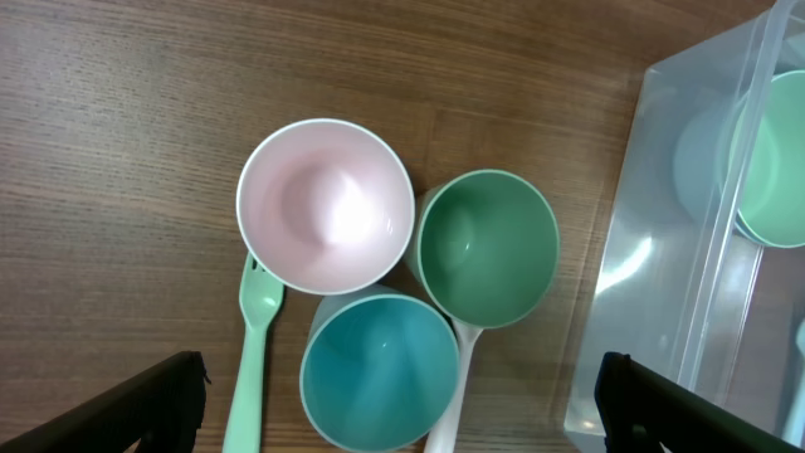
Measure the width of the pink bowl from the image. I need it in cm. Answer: About 7.8 centimeters.
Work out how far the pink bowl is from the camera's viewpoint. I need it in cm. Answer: About 25.4 centimeters.
